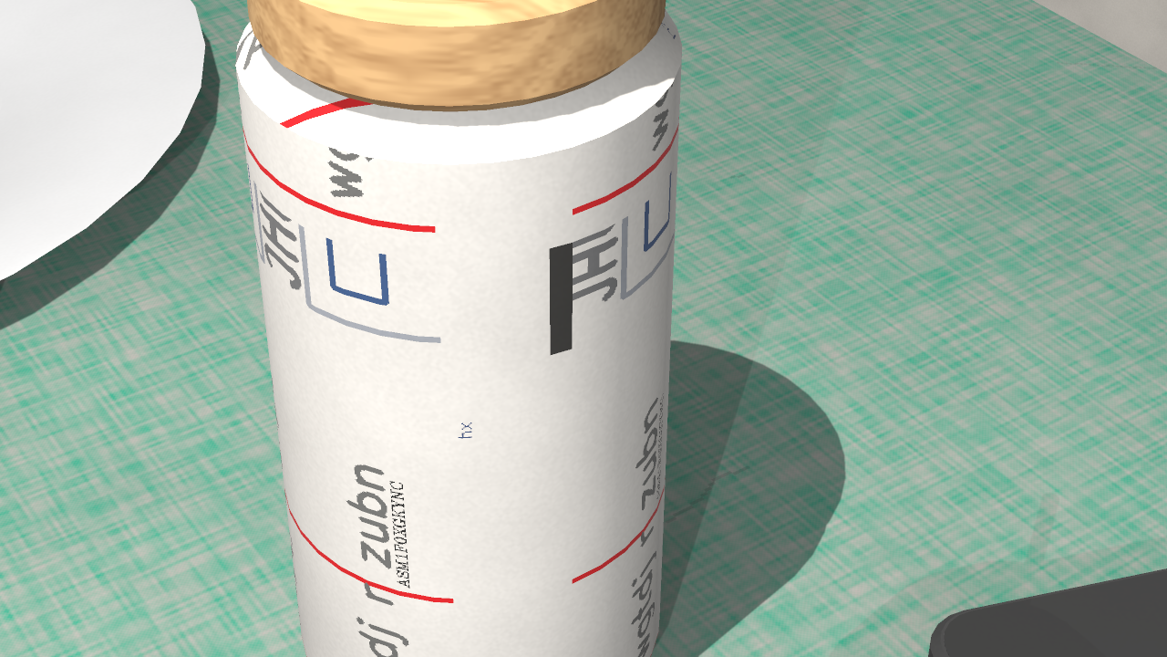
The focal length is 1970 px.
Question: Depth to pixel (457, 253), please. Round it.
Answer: 25 cm

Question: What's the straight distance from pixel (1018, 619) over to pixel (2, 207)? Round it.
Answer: 23 cm

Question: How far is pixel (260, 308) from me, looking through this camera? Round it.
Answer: 41 cm

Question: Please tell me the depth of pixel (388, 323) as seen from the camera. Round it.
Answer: 26 cm

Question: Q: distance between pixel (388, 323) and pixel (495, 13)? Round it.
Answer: 5 cm

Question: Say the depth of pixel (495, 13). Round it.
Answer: 24 cm

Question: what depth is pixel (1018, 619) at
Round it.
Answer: 33 cm

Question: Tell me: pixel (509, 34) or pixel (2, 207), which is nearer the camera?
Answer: pixel (509, 34)

